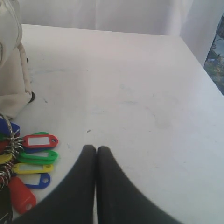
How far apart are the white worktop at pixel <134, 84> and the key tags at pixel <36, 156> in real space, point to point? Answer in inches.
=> roughly 9.8 inches
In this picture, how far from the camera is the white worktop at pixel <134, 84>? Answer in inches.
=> roughly 18.3 inches
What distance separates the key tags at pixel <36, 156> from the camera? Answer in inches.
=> roughly 11.6 inches
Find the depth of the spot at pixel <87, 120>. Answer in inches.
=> roughly 14.5 inches
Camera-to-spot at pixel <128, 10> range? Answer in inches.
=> roughly 27.0 inches
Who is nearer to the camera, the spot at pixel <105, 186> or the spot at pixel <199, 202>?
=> the spot at pixel <105, 186>
